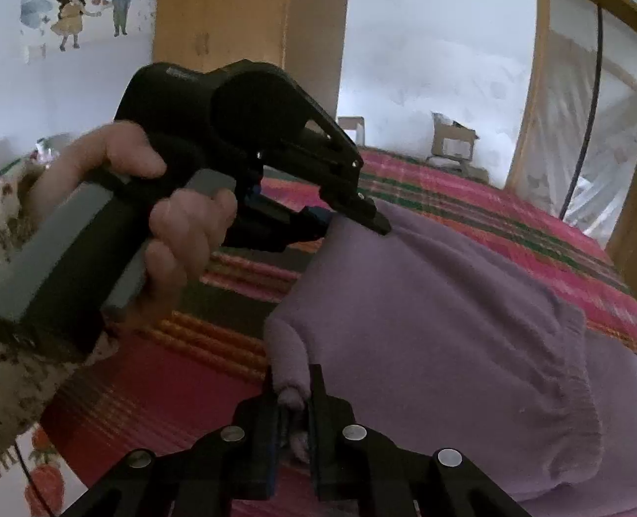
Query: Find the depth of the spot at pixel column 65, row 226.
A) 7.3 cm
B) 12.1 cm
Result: A
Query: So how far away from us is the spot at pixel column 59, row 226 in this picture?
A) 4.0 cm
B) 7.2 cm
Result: B
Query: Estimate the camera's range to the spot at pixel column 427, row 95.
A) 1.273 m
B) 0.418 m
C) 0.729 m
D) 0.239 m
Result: A
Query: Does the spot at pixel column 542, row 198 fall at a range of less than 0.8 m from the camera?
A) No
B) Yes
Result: A
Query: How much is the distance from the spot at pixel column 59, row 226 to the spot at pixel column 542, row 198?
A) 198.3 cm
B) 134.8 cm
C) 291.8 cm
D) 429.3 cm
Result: A
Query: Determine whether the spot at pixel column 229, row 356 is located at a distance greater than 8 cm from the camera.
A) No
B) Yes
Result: B
